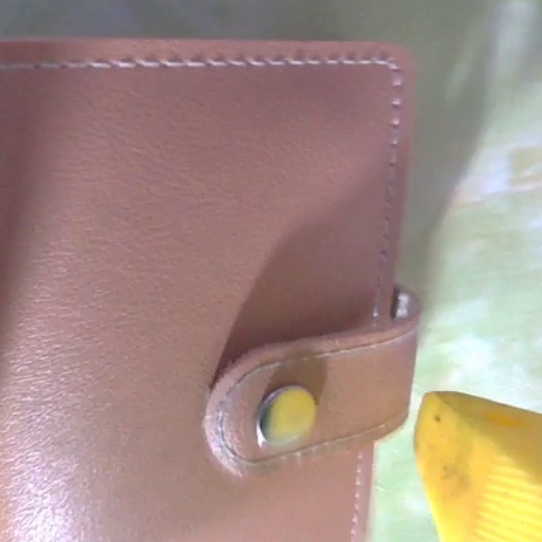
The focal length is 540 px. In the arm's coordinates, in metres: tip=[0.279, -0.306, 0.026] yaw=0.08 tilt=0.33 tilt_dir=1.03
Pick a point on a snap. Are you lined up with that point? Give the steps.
Snap: at (286, 413)
Going straight down, the gripper lands at: (196, 384)
Offset right in the image ≈ 0.010 m
Offset up in the image ≈ 0.003 m
Image right, in the arm's axes = (cos(yaw), sin(yaw)) = (cos(0.08), sin(0.08)) = (0.997, 0.080)
Image up, in the arm's axes = (-sin(yaw), cos(yaw)) = (-0.080, 0.997)
Move = offset right · image right + offset up · image up = 0.010 · (0.997, 0.080) + 0.003 · (-0.080, 0.997) = (0.010, 0.004) m
Target = tip + move = (0.279, -0.306) + (0.010, 0.004) = (0.289, -0.302) m
Length of the move = √(0.010² + 0.004²) = 0.011 m
Lined up (within 0.02 m)? 0.011 < 0.02, so yes
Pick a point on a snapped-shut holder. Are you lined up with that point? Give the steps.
Snapped-shut holder: at (148, 271)
Going straight down, the gripper lands at: (196, 384)
Offset right in the image ≈ -0.010 m
Offset up in the image ≈ 0.028 m
Image right, in the arm's axes = (cos(yaw), sin(yaw)) = (cos(0.08), sin(0.08)) = (0.997, 0.080)
Image up, in the arm's axes = (-sin(yaw), cos(yaw)) = (-0.080, 0.997)
Move = offset right · image right + offset up · image up = -0.010 · (0.997, 0.080) + 0.028 · (-0.080, 0.997) = (-0.012, 0.027) m
Target = tip + move = (0.279, -0.306) + (-0.012, 0.027) = (0.267, -0.279) m
Length of the move = √((-0.012)² + 0.027²) = 0.030 m
Lined up (within 0.02 m)? 0.030 ≥ 0.02, so no
